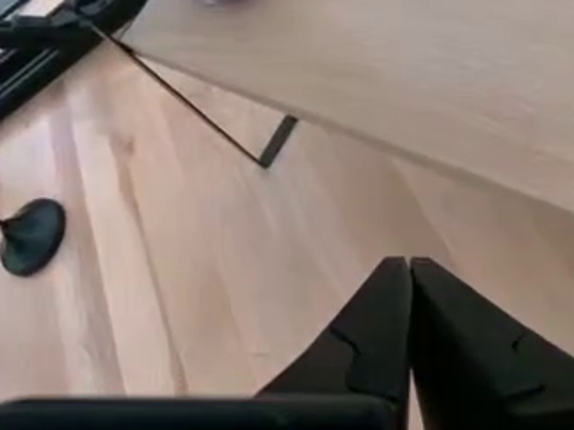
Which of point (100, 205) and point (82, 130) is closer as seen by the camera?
point (100, 205)

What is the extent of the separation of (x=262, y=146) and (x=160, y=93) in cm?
14.0

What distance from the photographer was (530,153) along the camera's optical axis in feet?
0.553

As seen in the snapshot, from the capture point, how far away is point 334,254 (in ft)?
1.198

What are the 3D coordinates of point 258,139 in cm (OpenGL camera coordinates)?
(-2.0, 5.8, -43.7)

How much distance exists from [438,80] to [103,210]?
1.197 feet

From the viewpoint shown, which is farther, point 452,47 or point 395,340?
point 452,47

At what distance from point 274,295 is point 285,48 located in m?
0.183

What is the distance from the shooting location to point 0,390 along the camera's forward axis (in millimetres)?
474

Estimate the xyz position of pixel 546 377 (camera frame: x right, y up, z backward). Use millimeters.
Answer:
(28, -18, -60)

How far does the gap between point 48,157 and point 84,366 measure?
22.4 cm

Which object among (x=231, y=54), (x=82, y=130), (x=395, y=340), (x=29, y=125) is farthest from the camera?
(x=29, y=125)

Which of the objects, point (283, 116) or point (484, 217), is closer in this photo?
point (484, 217)

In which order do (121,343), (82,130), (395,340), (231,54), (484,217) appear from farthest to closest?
(82,130)
(121,343)
(484,217)
(231,54)
(395,340)

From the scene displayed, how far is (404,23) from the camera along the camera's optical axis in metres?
0.213

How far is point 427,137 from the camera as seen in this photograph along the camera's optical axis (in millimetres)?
190

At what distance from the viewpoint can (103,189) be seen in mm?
506

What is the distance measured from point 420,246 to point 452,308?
10.35 inches

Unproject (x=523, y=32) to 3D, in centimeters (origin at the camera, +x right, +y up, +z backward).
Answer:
(8.1, 6.2, -18.5)

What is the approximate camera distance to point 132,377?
1.353 feet

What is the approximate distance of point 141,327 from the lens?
0.425 m

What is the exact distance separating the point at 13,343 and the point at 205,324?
0.189m

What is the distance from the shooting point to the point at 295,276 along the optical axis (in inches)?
14.74
